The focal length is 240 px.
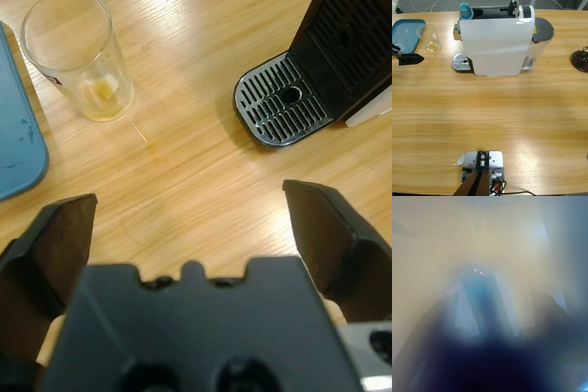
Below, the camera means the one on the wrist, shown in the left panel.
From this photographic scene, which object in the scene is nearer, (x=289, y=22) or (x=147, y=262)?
(x=147, y=262)

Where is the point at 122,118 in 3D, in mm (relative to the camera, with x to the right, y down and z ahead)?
(-78, -81, 260)

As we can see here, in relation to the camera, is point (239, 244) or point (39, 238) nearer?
point (39, 238)

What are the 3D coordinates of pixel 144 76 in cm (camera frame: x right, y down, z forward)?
(-5.6, -12.9, 26.9)

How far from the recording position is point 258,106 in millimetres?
239

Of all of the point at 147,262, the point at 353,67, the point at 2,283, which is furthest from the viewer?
the point at 147,262

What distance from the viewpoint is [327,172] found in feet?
0.830

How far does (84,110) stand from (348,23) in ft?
0.746

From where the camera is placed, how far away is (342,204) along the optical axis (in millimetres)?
84

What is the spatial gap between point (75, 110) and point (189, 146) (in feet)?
0.418

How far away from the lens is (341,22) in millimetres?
182

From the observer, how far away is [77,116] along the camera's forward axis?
0.853 ft

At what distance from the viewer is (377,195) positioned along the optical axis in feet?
0.818

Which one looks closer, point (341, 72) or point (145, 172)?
point (341, 72)

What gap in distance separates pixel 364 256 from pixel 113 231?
215 millimetres

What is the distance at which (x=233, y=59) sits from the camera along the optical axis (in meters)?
0.273

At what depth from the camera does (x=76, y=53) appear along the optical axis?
0.252 meters

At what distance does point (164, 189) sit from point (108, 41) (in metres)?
0.129

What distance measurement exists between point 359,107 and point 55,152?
294 millimetres

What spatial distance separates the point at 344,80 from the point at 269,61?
0.074 meters

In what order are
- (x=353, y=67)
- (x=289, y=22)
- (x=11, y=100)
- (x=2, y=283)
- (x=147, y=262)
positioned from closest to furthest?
(x=2, y=283) → (x=353, y=67) → (x=147, y=262) → (x=11, y=100) → (x=289, y=22)

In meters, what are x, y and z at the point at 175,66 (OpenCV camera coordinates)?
(-0.022, -0.139, 0.271)

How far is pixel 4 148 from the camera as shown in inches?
9.89
